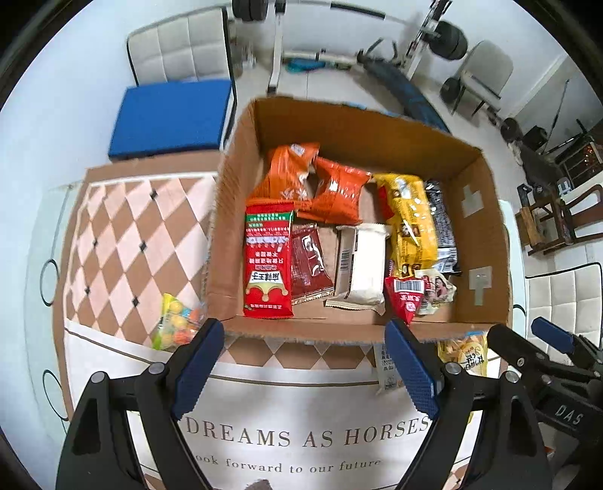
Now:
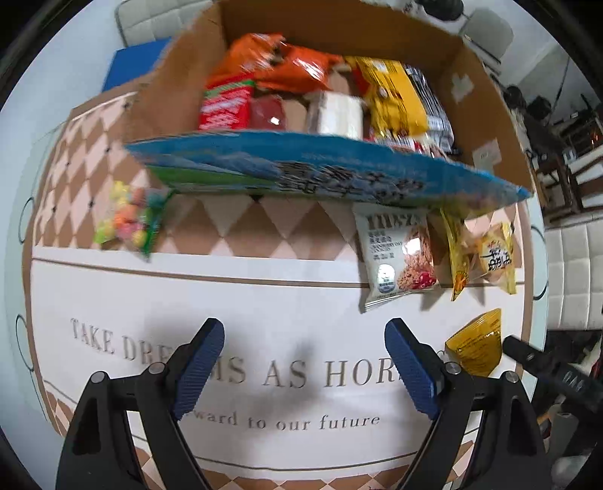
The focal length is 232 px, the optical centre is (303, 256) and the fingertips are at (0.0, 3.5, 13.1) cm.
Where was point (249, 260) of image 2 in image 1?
[295, 370]
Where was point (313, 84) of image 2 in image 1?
[346, 218]
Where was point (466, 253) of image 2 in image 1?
[449, 359]
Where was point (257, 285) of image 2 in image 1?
[302, 387]
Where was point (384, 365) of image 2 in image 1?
[385, 429]
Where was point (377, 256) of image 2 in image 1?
[386, 368]
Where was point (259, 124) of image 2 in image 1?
[301, 264]
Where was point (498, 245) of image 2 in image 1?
[475, 351]
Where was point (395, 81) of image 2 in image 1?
[416, 212]
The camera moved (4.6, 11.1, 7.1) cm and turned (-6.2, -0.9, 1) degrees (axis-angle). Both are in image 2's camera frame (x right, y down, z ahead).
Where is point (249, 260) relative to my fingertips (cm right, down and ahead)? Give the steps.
Same point in image 1: (295, 370)
Lens distortion: too large to triangulate
Estimated depth ≈ 20.9 cm
Right of the camera = (x - centre x) × depth / focal length = (249 - 303) × 20.9 / 232 = -4.9 cm
Down from the camera = (y - centre y) × depth / focal length = (260 - 256) × 20.9 / 232 = 0.4 cm
From the fingertips = (right, down, depth) - fingertips = (-4.9, 0.4, 20.9) - (0.0, 3.5, 13.1) = (-4.9, -3.1, 7.8) cm
Between the fingers? no
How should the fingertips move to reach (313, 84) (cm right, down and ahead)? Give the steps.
Same point in image 1: (346, 218)
Lens distortion: too large to triangulate
Estimated depth ≈ 20.2 cm
Right of the camera ≈ 1.2 cm
Down from the camera ≈ -18.8 cm
From the fingertips = (right, down, depth) - fingertips = (1.2, -18.8, 20.2) - (0.0, 3.5, 13.1) = (1.2, -22.3, 7.1) cm
Between the fingers? no
